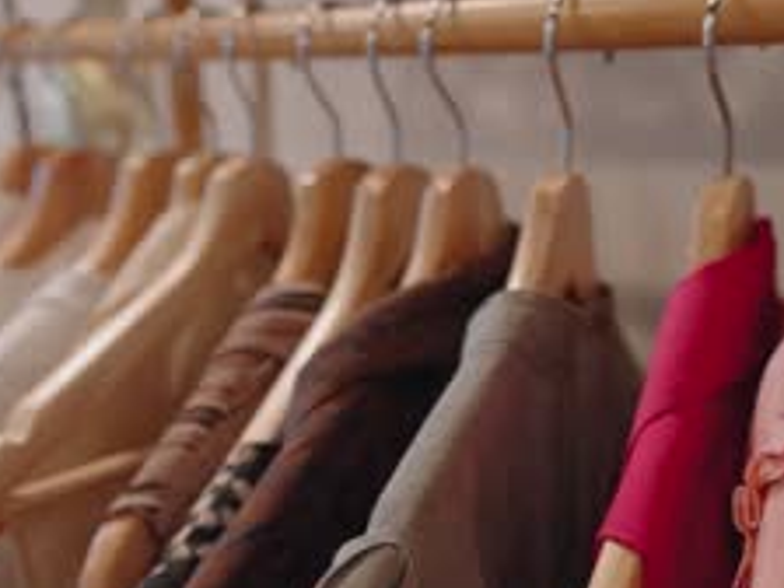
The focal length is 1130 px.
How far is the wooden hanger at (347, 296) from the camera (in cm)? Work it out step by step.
Edge pixels: (402, 164), (274, 438)
Physical span ≈ 15.3 cm
Span in the image = √((402 - 274)² + (438 - 164)²) = 302 px
Distance from the camera = focal length × physical span / span in the image = 1130 × 15.3 / 302 = 57.2 cm
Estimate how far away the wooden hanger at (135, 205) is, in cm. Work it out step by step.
Edge pixels: (160, 148), (104, 277)
Physical span ≈ 8.7 cm
Span in the image = √((160 - 104)² + (277 - 148)²) = 141 px
Distance from the camera = focal length × physical span / span in the image = 1130 × 8.7 / 141 = 69.7 cm
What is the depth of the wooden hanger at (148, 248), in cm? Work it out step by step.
Edge pixels: (204, 150), (109, 318)
Physical span ≈ 11.2 cm
Span in the image = √((204 - 109)² + (318 - 150)²) = 193 px
Distance from the camera = focal length × physical span / span in the image = 1130 × 11.2 / 193 = 65.6 cm
